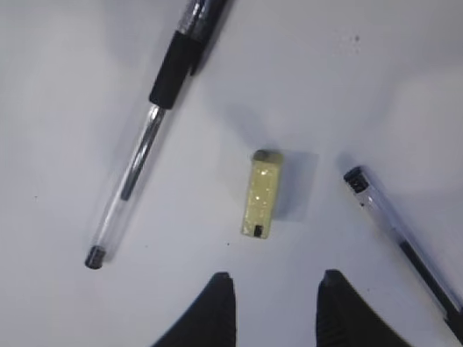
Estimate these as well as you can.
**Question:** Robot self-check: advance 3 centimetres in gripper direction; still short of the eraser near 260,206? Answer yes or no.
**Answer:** yes

